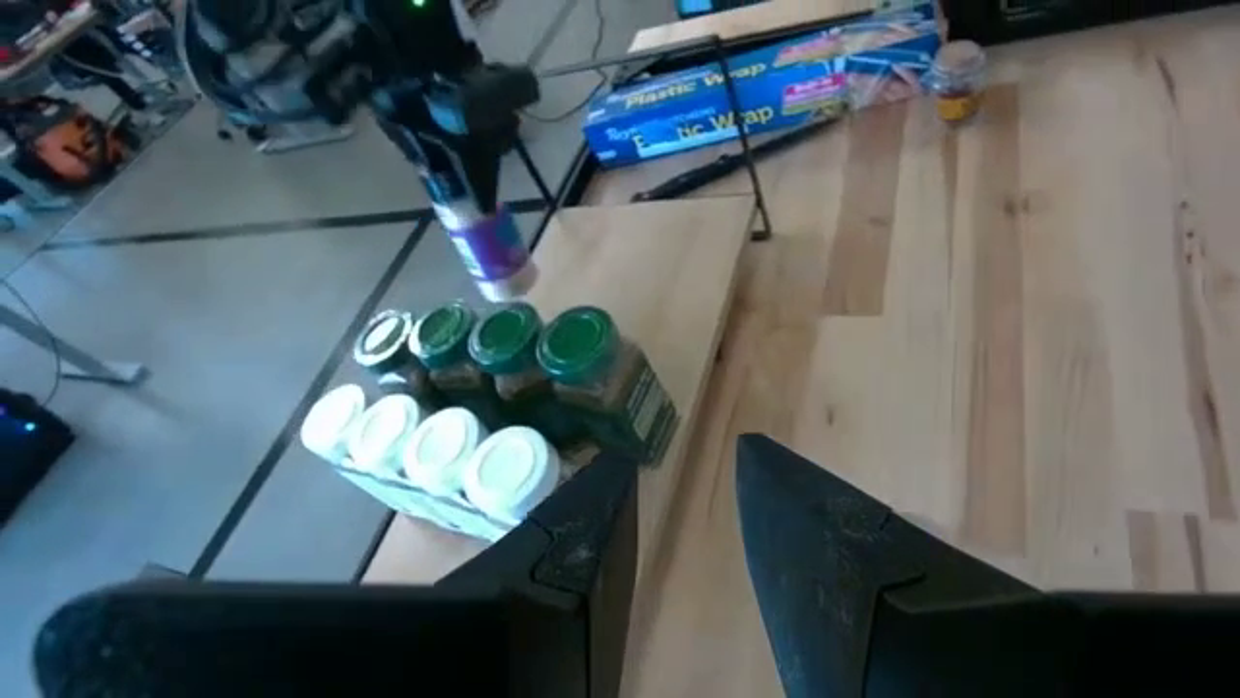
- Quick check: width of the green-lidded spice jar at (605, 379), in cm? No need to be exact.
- 5 centimetres.
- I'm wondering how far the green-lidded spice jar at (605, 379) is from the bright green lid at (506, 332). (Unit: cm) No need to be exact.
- 7 centimetres.
